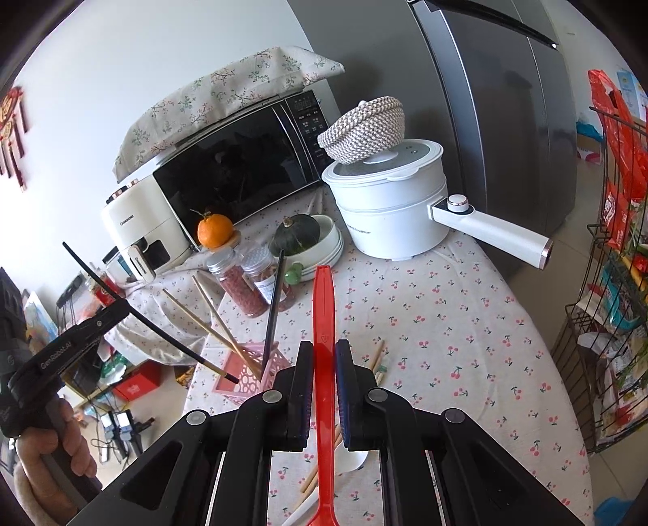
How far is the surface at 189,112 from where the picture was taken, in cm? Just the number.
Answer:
39.7
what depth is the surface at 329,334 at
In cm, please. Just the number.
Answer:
12.2
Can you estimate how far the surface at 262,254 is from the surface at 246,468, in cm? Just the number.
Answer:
39.9
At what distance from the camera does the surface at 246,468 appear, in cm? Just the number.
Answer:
4.8
